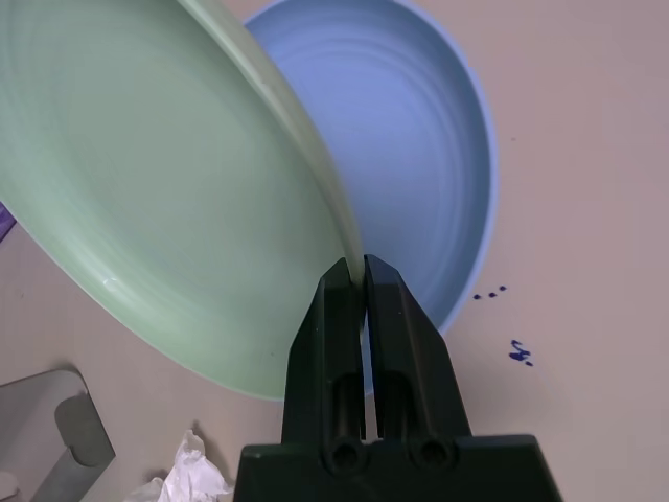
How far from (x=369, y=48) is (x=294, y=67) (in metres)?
0.042

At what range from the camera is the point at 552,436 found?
14.6 centimetres

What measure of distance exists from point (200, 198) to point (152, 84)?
0.042 meters

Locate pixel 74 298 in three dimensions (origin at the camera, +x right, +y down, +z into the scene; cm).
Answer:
(-19.6, 3.6, 31.4)

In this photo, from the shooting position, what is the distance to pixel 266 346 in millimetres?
175

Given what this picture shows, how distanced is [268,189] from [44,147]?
0.332 feet

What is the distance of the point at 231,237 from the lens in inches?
6.23

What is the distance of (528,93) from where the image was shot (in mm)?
158

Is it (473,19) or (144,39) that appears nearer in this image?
(144,39)

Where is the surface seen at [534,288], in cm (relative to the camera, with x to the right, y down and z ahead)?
(7.7, 1.4, 15.3)

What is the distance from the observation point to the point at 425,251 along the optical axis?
0.172 metres

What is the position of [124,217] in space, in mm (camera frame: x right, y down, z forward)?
(-89, -15, 177)

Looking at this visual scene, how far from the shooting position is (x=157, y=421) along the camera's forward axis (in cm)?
25.6

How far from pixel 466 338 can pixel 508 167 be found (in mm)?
69

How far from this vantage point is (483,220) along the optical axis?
161mm

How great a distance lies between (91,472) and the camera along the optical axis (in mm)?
288

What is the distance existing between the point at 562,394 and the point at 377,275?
90 millimetres

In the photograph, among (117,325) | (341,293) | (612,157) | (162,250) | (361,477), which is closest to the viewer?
(361,477)

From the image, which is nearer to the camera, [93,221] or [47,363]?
[93,221]

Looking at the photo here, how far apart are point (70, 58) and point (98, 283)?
10.3 cm

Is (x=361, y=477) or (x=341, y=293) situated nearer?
(x=361, y=477)

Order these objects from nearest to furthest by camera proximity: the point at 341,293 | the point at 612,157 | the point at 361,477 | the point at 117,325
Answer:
the point at 361,477
the point at 341,293
the point at 612,157
the point at 117,325

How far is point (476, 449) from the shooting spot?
0.200 ft
